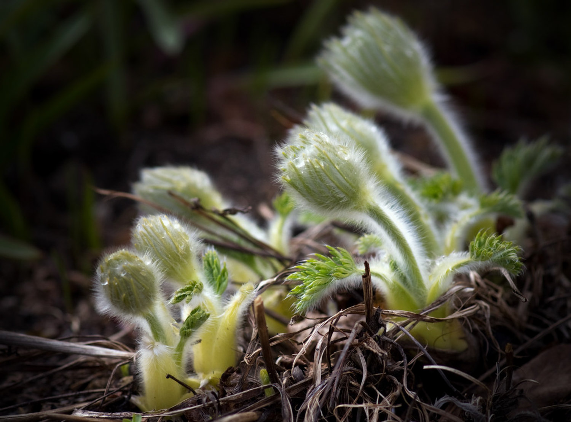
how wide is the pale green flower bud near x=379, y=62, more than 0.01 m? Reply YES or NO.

YES.

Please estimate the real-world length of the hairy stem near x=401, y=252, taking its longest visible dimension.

~0.025 m.

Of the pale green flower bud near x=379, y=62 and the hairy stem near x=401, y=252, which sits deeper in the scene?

The pale green flower bud.

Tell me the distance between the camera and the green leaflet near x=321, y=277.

~0.160 m.

